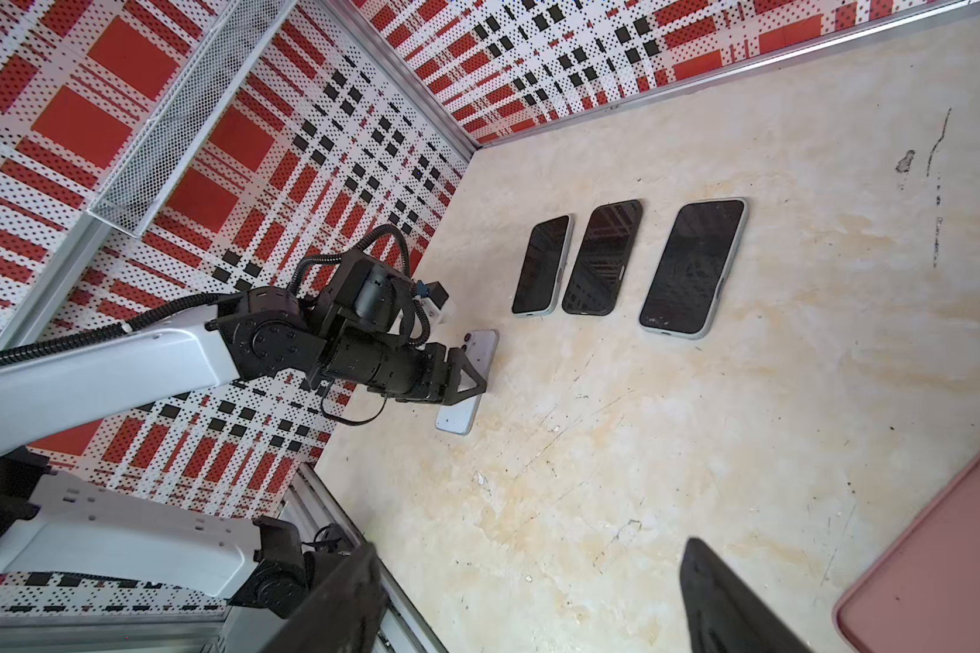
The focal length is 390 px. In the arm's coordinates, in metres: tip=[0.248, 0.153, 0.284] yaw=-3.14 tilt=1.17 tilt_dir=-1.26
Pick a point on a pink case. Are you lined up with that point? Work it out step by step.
Pink case: at (960, 612)
Spot straight below the gripper: (748, 609)
Offset right in the image: about 0.110 m
Offset up in the image: about -0.005 m
Image right, in the arm's axes = (cos(yaw), sin(yaw)) = (cos(-3.14), sin(-3.14)) = (-1.000, -0.002)
Image up, in the arm's axes = (-sin(yaw), cos(yaw)) = (0.002, -1.000)
Move = offset right * image right + offset up * image up = 0.110 * (-1.000, -0.002) + (-0.005) * (0.002, -1.000) = (-0.110, 0.005) m
Target = tip + move = (0.248, 0.153) + (-0.110, 0.005) = (0.138, 0.158) m
Distance to move = sqrt((-0.110)^2 + 0.005^2) = 0.110 m
Lined up (within 0.02 m)? 0.110 >= 0.02, so no
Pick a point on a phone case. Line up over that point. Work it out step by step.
Phone case: at (722, 281)
Spot straight below the gripper: (748, 609)
Offset right in the image: about 0.056 m (measured parallel to the ground, though from here the point appears left of the landing spot)
Offset up in the image: about 0.253 m
Image right, in the arm's axes = (cos(yaw), sin(yaw)) = (cos(-3.14), sin(-3.14)) = (-1.000, -0.002)
Image up, in the arm's axes = (-sin(yaw), cos(yaw)) = (0.002, -1.000)
Move = offset right * image right + offset up * image up = 0.056 * (-1.000, -0.002) + 0.253 * (0.002, -1.000) = (-0.055, -0.253) m
Target = tip + move = (0.248, 0.153) + (-0.055, -0.253) = (0.193, -0.100) m
Distance to move = sqrt((-0.055)^2 + (-0.253)^2) = 0.259 m
Lined up already (within 0.02 m)? 0.259 >= 0.02, so no
